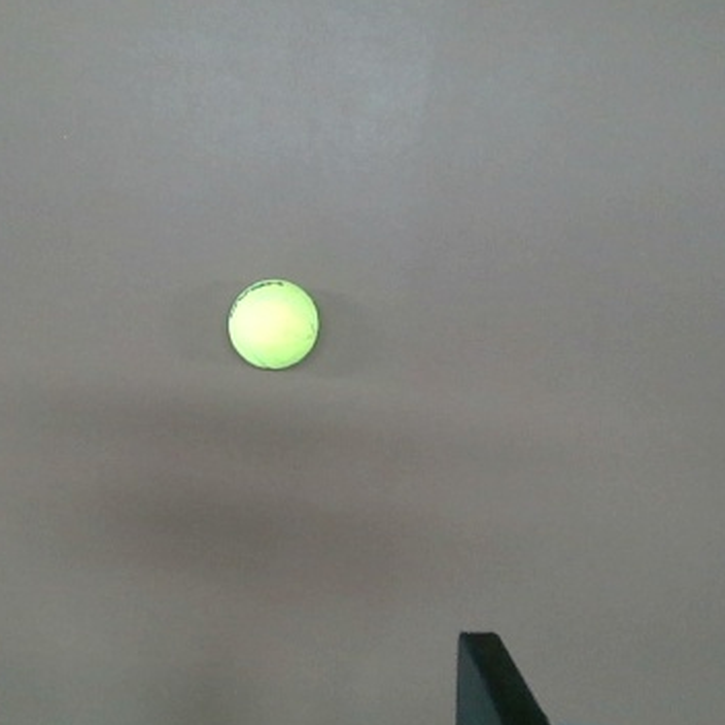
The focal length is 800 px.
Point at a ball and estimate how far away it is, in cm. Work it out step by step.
Position in the image: (272, 324)
Endpoints: (227, 324), (320, 324)
Size in the image = 320 - 227 = 93 px
True size ~ 6.8 cm
Depth = focal length * true size / size in the image = 800 * 6.8 / 93 = 58.5 cm
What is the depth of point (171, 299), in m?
0.620
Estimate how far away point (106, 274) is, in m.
0.618
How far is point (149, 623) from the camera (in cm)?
66.5
